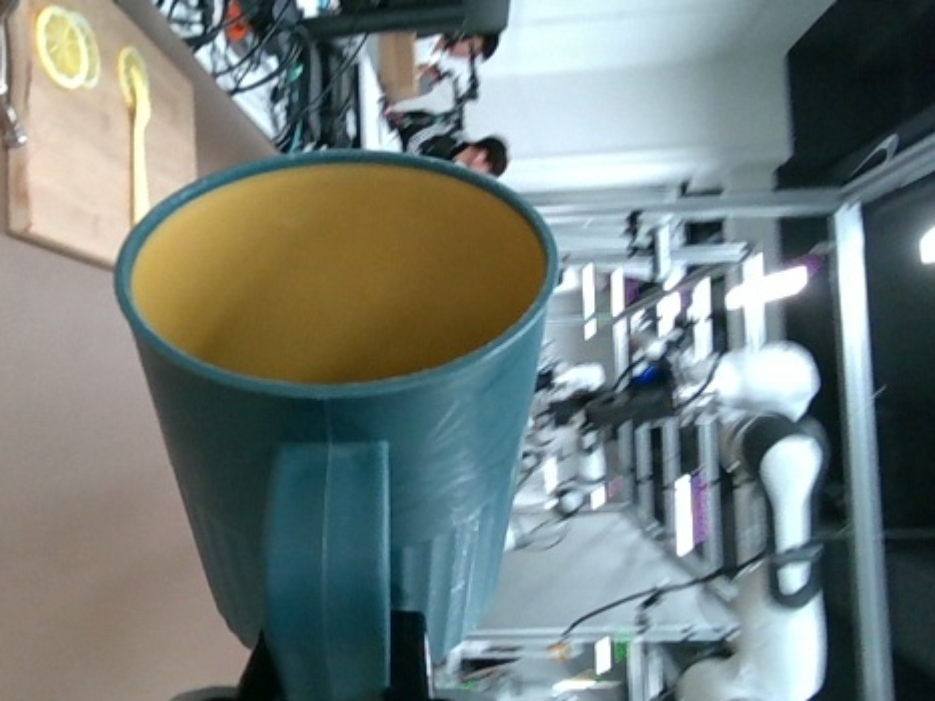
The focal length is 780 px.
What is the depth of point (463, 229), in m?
0.166
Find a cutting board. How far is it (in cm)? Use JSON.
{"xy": [73, 167], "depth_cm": 61.6}
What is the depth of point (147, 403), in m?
0.754
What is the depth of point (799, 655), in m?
0.982
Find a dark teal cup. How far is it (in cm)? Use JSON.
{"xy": [335, 311], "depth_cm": 17.9}
